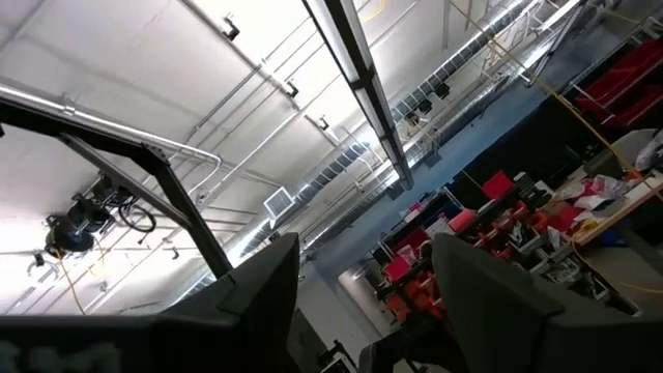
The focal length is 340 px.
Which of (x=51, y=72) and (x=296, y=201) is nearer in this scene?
(x=51, y=72)

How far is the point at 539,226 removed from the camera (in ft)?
6.574

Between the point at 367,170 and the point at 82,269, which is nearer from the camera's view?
the point at 82,269

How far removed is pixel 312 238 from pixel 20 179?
12.411 feet

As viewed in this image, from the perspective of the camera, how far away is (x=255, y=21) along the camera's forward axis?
2307 mm

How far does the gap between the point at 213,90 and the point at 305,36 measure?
33.26 inches

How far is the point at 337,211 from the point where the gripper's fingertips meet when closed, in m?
5.241

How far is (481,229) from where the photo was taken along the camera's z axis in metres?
2.090

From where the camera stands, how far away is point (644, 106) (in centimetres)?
362.4

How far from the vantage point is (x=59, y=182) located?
2.315 m

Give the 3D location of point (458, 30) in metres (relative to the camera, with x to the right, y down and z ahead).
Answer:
(1.477, -1.851, 3.917)

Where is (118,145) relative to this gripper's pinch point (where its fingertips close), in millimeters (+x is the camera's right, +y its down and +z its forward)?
(-480, -112, 622)

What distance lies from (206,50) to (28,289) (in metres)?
2.621

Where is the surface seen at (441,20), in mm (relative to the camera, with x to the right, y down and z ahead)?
(1161, -1788, 3549)

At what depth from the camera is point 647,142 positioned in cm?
222.8

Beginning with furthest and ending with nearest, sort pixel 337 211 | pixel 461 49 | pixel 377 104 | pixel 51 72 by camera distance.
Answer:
pixel 337 211 > pixel 461 49 > pixel 377 104 > pixel 51 72

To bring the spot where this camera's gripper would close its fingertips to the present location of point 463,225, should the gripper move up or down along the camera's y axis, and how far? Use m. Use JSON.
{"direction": "down", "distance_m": 0.215}

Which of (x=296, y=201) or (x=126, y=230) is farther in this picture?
(x=296, y=201)

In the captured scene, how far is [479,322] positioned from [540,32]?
5.461 metres

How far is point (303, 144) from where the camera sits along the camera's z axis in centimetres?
394.0

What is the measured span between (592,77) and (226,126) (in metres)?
4.368

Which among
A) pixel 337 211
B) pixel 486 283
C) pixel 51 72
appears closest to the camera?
pixel 486 283

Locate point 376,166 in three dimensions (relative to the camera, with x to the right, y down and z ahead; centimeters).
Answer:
(66.3, -33.1, 508.6)

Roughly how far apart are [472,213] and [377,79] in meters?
1.072

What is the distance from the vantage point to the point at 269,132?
11.275 feet

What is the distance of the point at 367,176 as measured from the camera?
514.9 cm

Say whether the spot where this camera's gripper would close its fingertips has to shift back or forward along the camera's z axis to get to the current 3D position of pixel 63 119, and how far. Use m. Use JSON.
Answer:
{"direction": "forward", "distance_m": 0.507}
